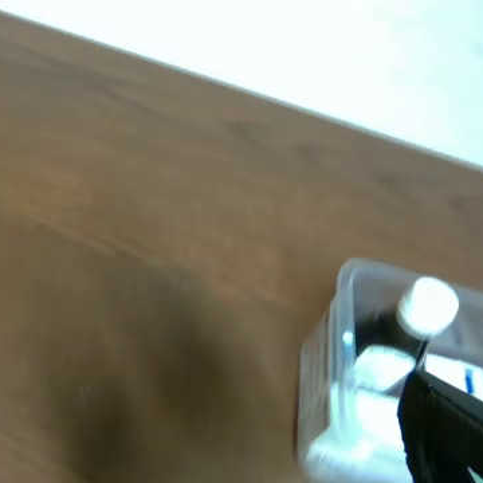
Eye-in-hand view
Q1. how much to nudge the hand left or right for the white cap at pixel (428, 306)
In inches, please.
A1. 6.1 inches to the right

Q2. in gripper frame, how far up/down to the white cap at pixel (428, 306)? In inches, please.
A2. 3.3 inches down

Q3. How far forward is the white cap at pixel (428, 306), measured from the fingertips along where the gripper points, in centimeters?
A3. 15.6 centimeters

